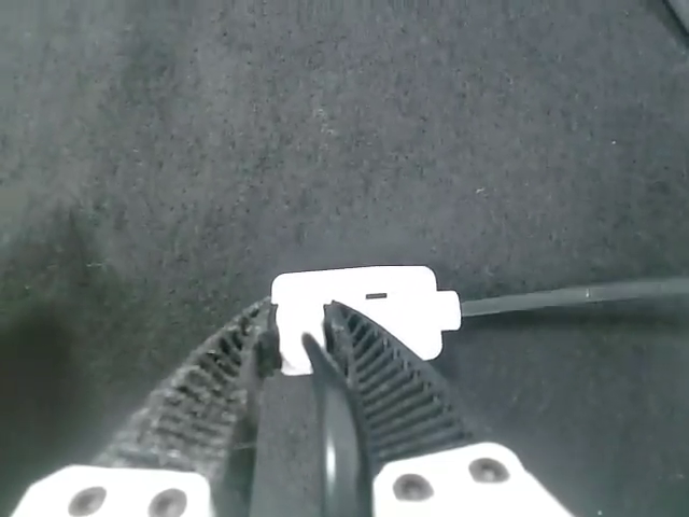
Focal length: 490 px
Prompt: What's the range from the camera to the point at x=601, y=137 (m)?
Response: About 0.161 meters.

Prompt: If I drew a straight line from the point at x=493, y=248 to the point at x=601, y=137, how long would it be (m)?
Response: About 0.051 meters.

Prompt: Say the depth of the point at x=70, y=166. Report lengths in m.
Response: About 0.166 meters.

Prompt: The point at x=34, y=30 is how far from the point at x=157, y=123 (m)?
Response: About 0.055 meters.

